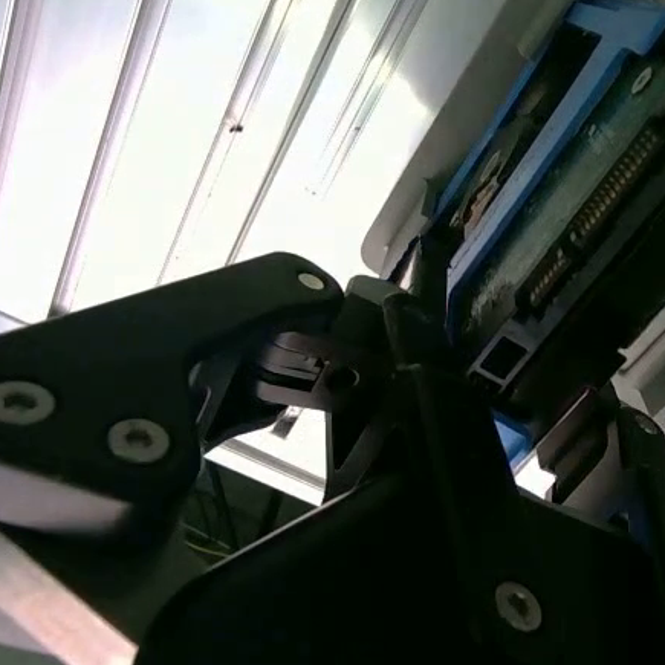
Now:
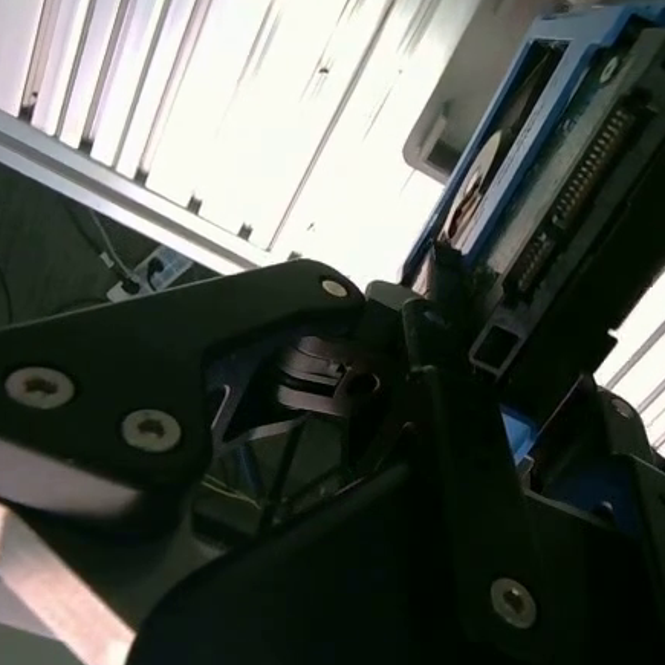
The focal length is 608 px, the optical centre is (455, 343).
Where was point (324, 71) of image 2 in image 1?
[238, 129]
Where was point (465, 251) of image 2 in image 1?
moved
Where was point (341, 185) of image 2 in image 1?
hidden
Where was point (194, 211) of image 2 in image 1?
hidden
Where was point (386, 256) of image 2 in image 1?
hidden
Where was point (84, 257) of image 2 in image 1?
hidden
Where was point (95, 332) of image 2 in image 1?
on the gripper
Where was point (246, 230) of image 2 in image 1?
hidden
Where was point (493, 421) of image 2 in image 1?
on the gripper
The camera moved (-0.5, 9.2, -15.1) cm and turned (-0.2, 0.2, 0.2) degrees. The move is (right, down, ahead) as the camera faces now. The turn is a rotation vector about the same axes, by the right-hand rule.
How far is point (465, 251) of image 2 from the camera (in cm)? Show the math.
Same point in image 1: it moved, so can't triangulate
Estimated depth ≈ 16.1 cm
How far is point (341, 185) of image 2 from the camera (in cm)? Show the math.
Same point in image 1: hidden, so can't triangulate
Estimated depth ≈ 43.3 cm
